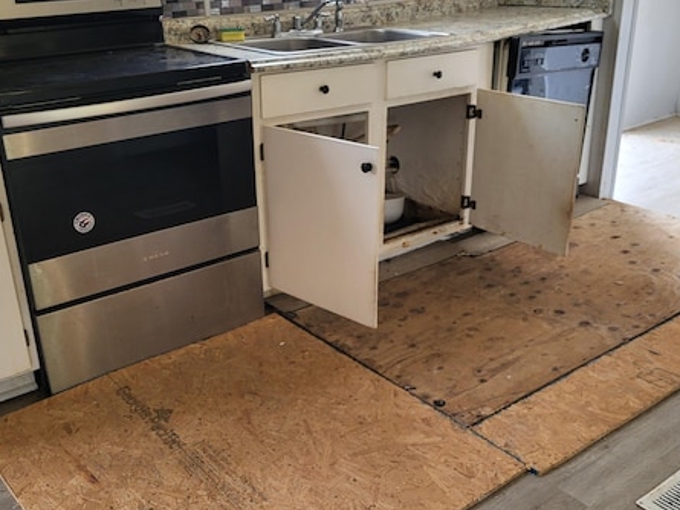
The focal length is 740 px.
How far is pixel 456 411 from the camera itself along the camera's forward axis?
2125 mm

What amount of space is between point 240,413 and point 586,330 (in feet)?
4.01

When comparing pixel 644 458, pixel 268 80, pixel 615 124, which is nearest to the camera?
pixel 644 458

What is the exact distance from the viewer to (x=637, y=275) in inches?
116

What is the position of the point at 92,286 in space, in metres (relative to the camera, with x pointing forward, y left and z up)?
(2.20, 0.74, -0.09)

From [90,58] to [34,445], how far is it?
1223 millimetres

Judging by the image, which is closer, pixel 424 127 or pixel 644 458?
pixel 644 458

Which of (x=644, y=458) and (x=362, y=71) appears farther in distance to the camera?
(x=362, y=71)

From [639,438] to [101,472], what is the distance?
56.3 inches

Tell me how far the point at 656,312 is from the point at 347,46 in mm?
1482

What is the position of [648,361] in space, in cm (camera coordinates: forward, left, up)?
(235, -98, -34)

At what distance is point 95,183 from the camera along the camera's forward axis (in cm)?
210

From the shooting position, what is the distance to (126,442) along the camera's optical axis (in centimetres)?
201

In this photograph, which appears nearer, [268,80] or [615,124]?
[268,80]

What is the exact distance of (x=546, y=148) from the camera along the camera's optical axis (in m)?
2.76

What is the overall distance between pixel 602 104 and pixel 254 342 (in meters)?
2.18

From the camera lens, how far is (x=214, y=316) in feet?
8.28

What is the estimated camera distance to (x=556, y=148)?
272 cm

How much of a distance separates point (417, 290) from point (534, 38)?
3.89ft

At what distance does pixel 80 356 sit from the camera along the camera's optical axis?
2.25 meters

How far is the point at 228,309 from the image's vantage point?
2.55 meters

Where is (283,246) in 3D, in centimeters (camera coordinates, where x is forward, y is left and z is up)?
(257, 20, 3)

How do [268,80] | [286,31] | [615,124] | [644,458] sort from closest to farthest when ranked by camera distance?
[644,458]
[268,80]
[286,31]
[615,124]
